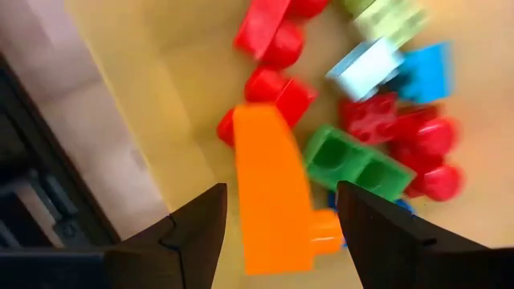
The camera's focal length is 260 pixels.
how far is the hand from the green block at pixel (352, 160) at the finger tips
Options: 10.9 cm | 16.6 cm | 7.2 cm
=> 7.2 cm
